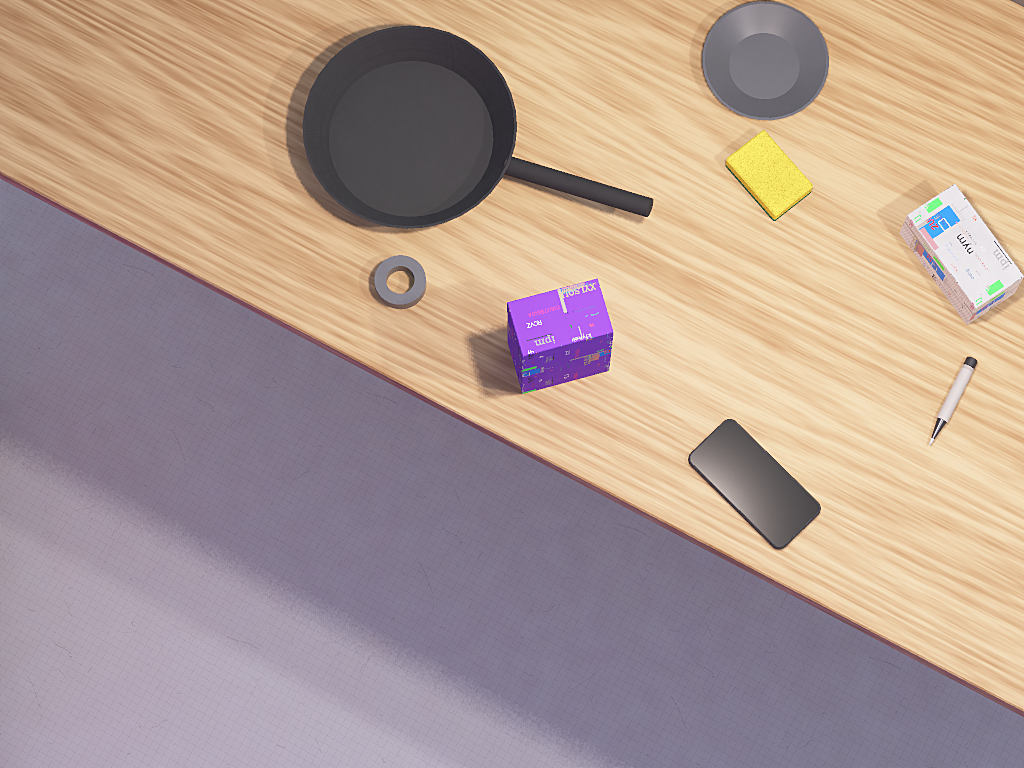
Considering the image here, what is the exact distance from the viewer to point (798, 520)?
321.5 cm

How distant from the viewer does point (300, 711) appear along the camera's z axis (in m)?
4.05

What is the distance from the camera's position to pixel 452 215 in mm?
3270

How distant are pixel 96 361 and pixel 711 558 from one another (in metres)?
0.91

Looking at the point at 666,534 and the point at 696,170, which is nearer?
the point at 696,170

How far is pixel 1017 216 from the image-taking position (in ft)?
10.86

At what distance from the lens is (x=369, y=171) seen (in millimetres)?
3320

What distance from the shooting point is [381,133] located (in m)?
3.33

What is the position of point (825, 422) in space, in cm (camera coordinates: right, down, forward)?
(34.6, 4.3, 325.1)

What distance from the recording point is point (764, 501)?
322.0 cm

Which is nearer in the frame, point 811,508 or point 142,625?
point 811,508

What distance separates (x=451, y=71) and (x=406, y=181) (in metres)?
0.14

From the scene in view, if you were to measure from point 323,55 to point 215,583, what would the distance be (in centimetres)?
100.7

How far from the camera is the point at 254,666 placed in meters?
4.07

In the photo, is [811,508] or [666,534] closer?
[811,508]

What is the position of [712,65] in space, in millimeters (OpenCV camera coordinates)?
(227, -361, 3338)

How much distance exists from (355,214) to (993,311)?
2.357 feet
